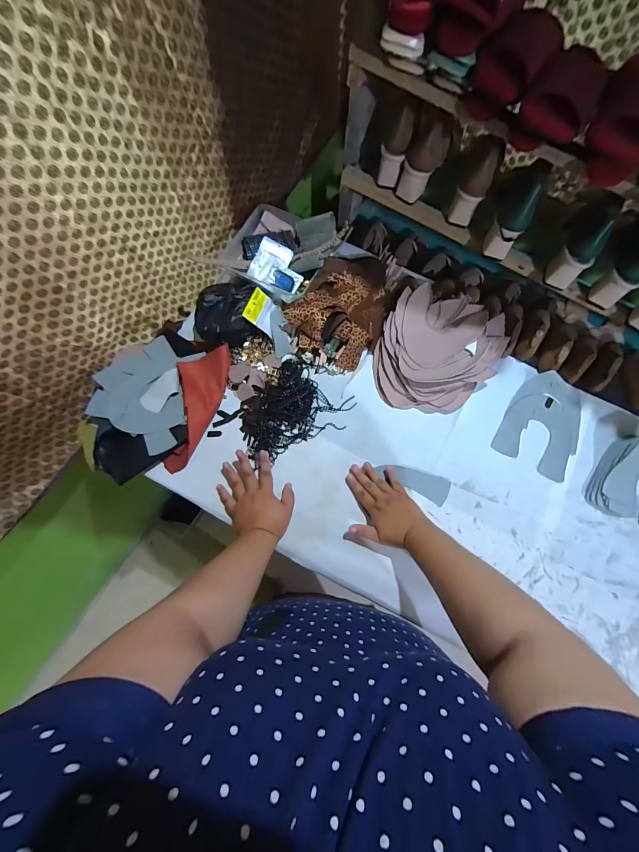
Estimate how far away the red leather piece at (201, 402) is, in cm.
64.8
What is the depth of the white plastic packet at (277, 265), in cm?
72.3
